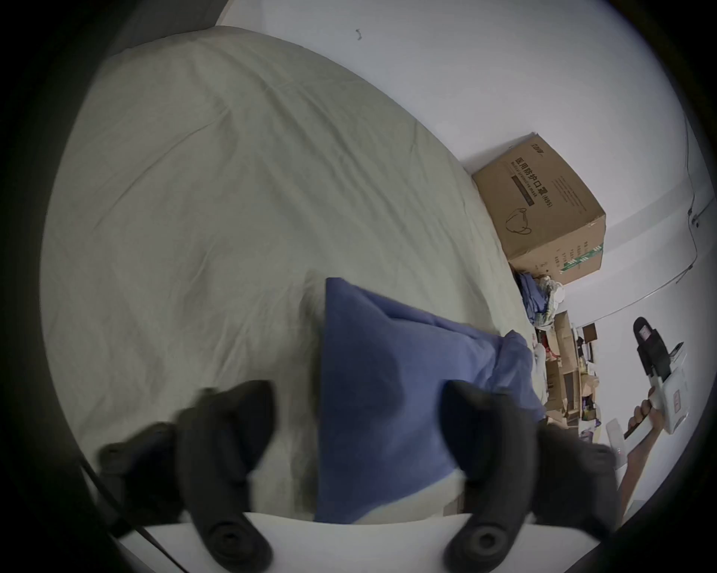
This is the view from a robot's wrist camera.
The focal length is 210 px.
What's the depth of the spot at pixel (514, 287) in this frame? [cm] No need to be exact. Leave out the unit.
62
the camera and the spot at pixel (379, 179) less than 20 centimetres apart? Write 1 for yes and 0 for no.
0
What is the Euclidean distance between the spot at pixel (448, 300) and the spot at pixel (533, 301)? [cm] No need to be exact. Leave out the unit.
72
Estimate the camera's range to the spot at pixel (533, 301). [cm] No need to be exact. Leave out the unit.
67
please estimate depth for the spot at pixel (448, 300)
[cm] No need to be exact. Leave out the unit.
26
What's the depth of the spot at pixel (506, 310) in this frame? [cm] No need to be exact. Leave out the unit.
45
